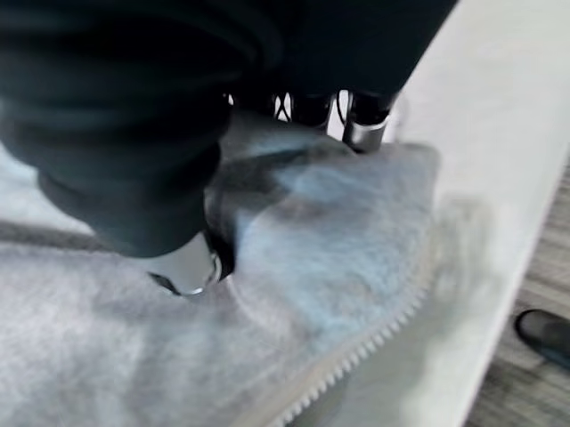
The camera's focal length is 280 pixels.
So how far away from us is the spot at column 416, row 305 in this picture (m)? 0.12 m
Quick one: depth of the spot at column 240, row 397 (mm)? 112 mm
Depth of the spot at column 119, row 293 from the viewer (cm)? 14 cm
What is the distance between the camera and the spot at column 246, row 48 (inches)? 2 in
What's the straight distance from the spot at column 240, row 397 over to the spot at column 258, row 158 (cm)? 10 cm
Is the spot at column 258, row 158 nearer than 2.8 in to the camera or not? nope
